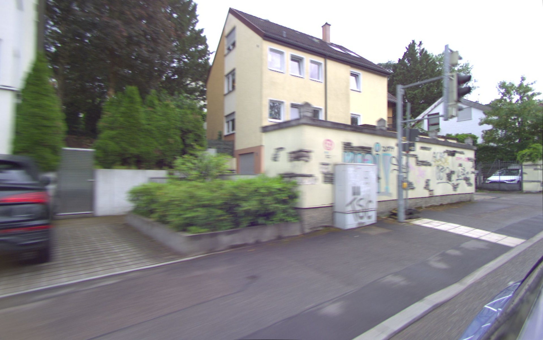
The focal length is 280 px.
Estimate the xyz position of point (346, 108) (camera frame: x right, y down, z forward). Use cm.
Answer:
(491, -353, 1757)

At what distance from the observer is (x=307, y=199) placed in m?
6.10

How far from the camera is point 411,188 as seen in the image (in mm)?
8573

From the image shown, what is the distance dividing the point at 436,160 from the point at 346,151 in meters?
4.59

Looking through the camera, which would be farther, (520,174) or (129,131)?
(520,174)

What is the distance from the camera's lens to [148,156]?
395 inches

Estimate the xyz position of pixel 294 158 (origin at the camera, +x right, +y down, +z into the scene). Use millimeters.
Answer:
(597, -176, 6326)

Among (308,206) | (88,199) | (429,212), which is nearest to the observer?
(308,206)

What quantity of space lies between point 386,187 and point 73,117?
90.6 feet

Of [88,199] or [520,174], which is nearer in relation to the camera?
[88,199]

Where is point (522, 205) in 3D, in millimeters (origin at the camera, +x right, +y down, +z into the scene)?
(9307, 1357, 10249)

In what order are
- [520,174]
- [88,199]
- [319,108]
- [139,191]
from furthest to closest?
[520,174], [319,108], [88,199], [139,191]

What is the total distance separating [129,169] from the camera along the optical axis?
10.5 m

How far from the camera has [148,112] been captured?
10.2m

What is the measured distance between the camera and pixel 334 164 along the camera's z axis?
6.56m

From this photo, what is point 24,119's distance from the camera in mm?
7957

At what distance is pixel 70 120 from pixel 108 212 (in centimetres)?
2087

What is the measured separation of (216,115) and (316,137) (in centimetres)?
1489

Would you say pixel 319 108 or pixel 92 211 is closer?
pixel 92 211

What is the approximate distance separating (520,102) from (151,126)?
92.9 ft

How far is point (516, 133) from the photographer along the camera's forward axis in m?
22.3

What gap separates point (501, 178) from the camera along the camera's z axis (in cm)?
1941

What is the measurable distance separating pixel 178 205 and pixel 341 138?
161 inches
